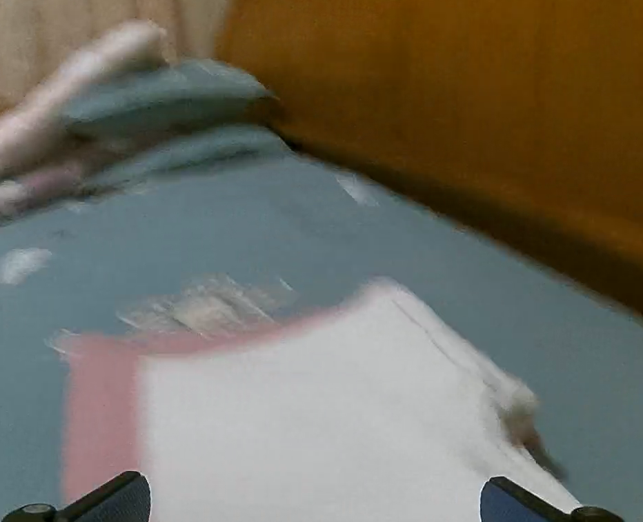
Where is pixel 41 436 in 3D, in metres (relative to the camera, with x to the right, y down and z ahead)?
(-0.197, 0.114, 0.307)

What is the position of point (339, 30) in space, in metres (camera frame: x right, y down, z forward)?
(0.032, -0.405, 0.837)

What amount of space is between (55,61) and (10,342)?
84.36 inches

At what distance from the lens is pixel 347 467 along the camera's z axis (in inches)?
7.91

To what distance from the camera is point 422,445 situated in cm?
20.4

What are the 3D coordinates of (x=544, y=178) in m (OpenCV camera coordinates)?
(0.217, -0.088, 0.472)

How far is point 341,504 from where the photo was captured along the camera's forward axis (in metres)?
0.184

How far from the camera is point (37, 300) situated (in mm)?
522

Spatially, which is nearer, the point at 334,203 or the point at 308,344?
the point at 308,344

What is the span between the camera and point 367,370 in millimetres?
259

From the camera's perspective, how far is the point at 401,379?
244mm

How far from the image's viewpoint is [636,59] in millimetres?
353

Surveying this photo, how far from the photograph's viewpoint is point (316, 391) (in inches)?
9.79

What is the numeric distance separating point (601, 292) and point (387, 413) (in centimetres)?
29.9

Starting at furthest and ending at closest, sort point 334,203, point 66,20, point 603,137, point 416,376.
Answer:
1. point 66,20
2. point 334,203
3. point 603,137
4. point 416,376

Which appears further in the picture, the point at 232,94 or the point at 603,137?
the point at 232,94

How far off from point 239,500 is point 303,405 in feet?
0.206

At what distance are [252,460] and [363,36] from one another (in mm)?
726

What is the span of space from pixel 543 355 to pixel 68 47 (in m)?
2.447

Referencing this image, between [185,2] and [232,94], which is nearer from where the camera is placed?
[232,94]

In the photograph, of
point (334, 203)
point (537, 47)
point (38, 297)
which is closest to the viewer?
point (537, 47)

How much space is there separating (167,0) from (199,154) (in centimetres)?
159.9

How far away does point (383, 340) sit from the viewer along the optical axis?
10.92 inches
